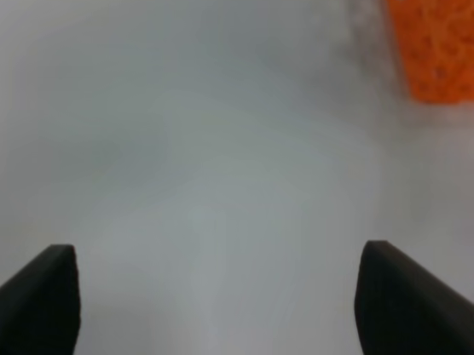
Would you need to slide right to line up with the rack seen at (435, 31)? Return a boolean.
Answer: true
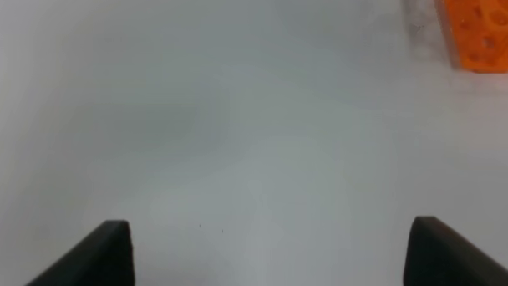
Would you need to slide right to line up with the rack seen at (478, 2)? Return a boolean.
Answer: true
